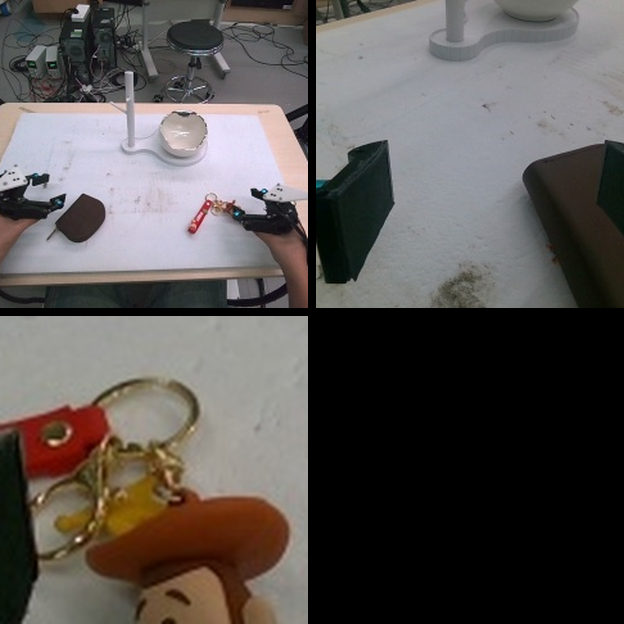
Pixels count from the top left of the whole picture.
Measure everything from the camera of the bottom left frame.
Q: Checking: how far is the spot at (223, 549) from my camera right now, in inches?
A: 5.1 inches
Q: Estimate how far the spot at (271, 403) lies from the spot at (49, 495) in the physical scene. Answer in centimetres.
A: 6.4 centimetres
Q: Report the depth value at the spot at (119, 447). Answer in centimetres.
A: 17.0 centimetres
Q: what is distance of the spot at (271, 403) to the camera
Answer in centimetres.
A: 18.6 centimetres
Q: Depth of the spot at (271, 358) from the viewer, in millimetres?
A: 197 millimetres
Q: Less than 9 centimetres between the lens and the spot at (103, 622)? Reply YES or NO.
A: NO
